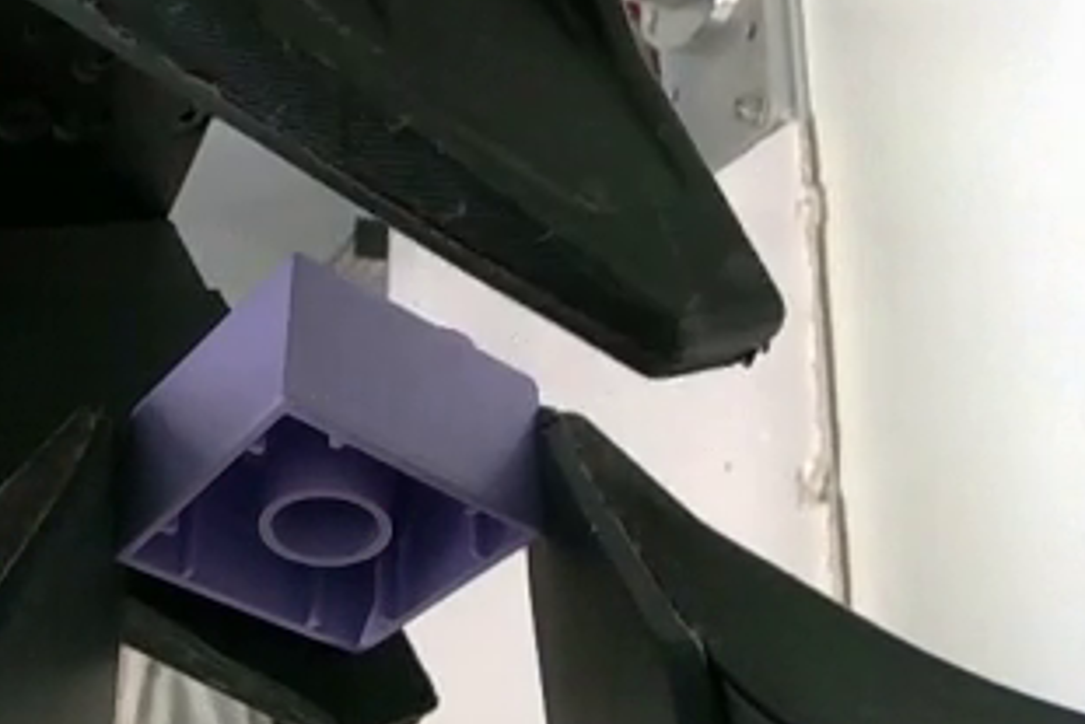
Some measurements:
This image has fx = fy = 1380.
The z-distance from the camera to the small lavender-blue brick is 129 millimeters.
